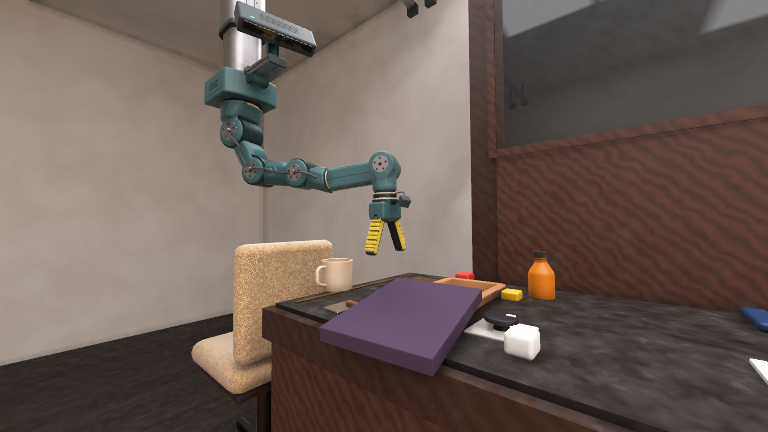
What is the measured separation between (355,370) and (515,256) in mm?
699

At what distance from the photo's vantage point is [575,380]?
15.56 inches

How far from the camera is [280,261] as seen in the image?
1.046 meters

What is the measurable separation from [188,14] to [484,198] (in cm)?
282.8

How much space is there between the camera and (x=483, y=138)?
1.098 meters

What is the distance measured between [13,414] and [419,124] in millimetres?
2843

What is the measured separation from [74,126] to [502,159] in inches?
128.87

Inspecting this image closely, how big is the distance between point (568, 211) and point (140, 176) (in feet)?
10.991

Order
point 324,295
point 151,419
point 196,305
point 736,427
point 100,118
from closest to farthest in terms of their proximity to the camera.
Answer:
point 736,427 < point 324,295 < point 151,419 < point 100,118 < point 196,305

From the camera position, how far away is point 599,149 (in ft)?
2.833

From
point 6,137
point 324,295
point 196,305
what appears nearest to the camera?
point 324,295

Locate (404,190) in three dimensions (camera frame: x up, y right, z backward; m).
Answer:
(0.191, 0.154, -2.192)

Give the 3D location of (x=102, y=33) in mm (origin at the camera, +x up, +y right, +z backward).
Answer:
(1572, -2425, -2522)

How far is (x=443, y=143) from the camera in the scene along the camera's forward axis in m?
1.984

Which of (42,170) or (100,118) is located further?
(100,118)

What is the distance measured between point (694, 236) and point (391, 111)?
191.7 cm

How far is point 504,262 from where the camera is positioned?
1.035 metres

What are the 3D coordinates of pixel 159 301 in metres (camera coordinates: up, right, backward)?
(-0.812, -2.132, -2.779)

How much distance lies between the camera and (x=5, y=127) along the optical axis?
2.119 metres

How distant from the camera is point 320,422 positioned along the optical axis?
62.4 centimetres

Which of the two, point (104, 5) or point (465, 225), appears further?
point (104, 5)

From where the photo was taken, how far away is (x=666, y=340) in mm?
526

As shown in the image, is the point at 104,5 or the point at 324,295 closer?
the point at 324,295
